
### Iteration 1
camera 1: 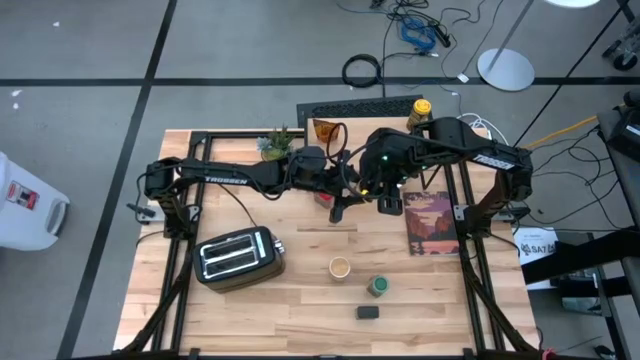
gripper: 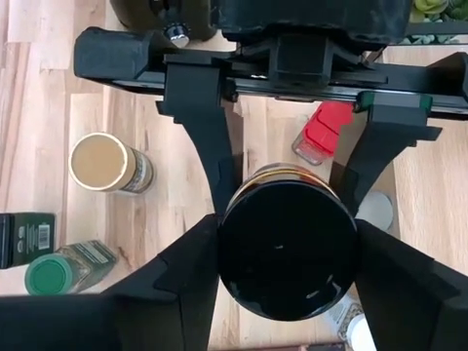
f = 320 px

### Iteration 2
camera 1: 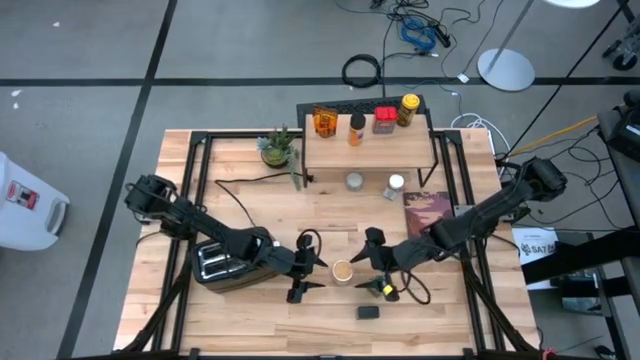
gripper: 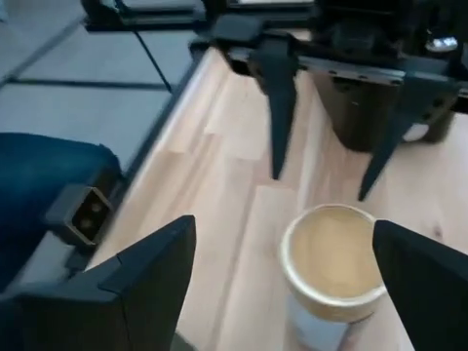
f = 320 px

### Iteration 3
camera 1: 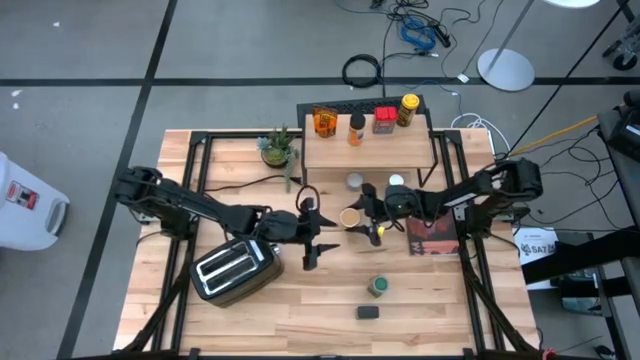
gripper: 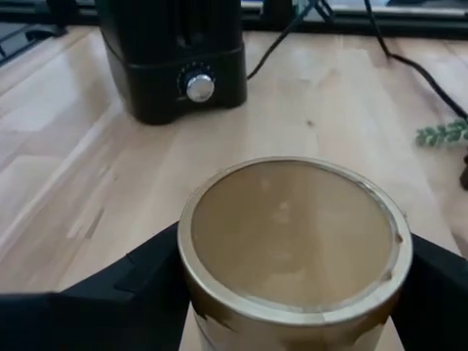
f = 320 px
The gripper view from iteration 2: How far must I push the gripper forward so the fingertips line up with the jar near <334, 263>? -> Around 0.039 m forward.
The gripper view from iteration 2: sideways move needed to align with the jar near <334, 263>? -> Probably 0.029 m right.
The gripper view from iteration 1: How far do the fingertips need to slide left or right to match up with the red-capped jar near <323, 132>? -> That's 0.063 m right.
